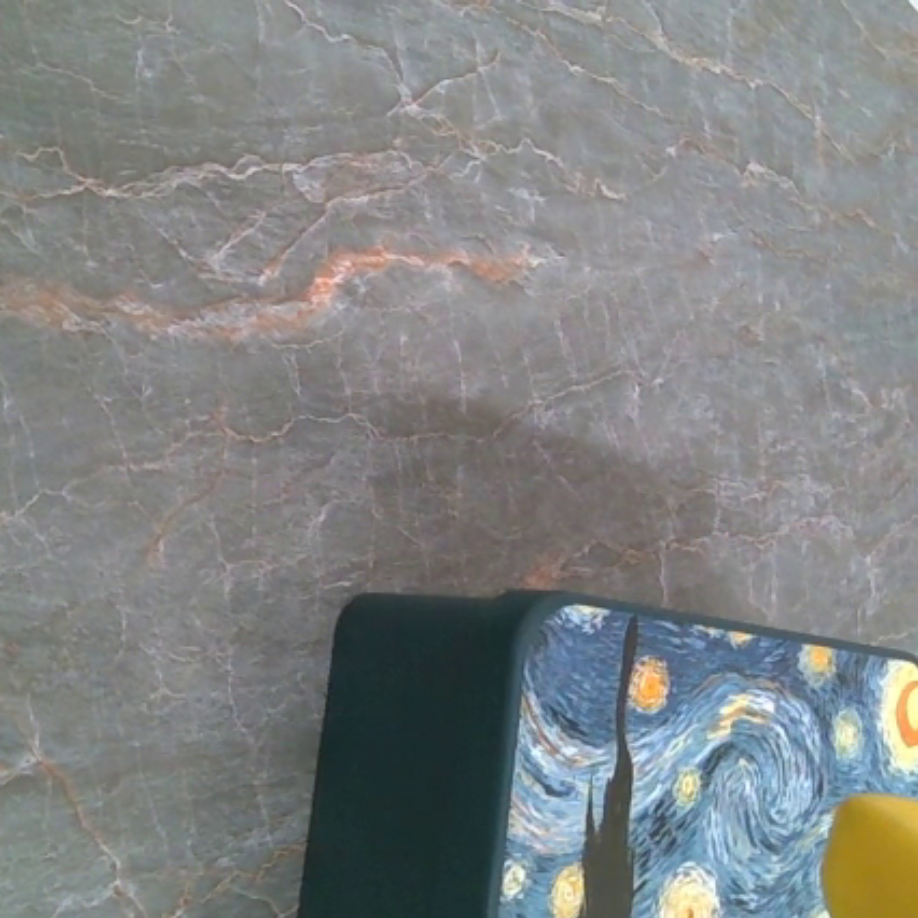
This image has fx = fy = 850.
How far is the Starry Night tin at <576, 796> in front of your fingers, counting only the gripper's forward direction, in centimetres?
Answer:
6.2 centimetres
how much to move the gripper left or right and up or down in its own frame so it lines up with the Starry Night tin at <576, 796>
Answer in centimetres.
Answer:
3.6 centimetres to the right, 5.4 centimetres down
